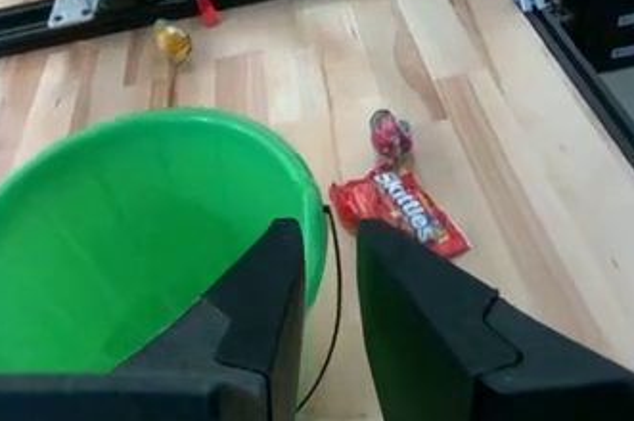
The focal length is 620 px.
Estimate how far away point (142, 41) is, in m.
0.617
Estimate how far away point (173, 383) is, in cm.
3.5
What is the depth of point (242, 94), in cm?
52.5
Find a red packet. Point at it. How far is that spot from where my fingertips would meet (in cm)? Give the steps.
Where the fingertips would meet: pixel (331, 244), depth ≈ 11.0 cm
Red packet: pixel (405, 209), depth ≈ 39.0 cm
Forward = object depth - fingertip depth = 39.0 - 11.0 = 28.0 cm
Right of the fingertips ≈ 7.2 cm
Down from the fingertips ≈ 2.7 cm
Straight-line distance = sqrt(forward^2 + right^2 + down^2) = sqrt(28.0^2 + 7.2^2 + 2.7^2) = 29.0 cm
